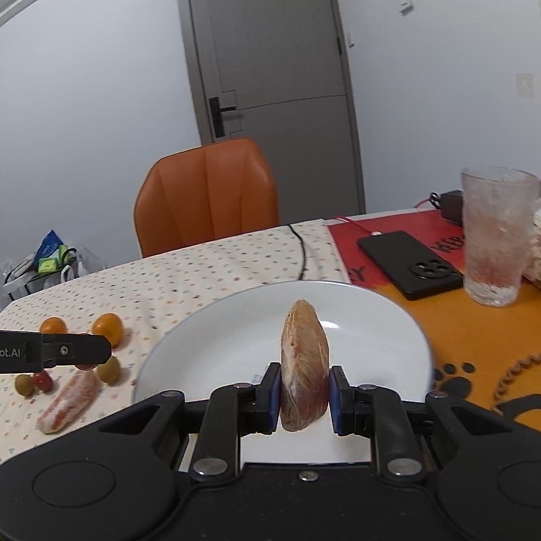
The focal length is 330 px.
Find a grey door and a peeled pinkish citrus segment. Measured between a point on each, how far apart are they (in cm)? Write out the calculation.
Grey door: pixel (273, 107), depth ≈ 164.6 cm
Peeled pinkish citrus segment: pixel (305, 368), depth ≈ 12.7 cm
Gap in the image plane ≈ 108.9 cm
Depth gap = 164.6 - 12.7 = 151.9 cm
Total distance = √(gap in the image plane² + depth gap²) = √(108.9² + 151.9²) = 186.9 cm
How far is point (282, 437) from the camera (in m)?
0.200
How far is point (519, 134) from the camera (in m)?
0.581
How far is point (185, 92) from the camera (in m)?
1.522
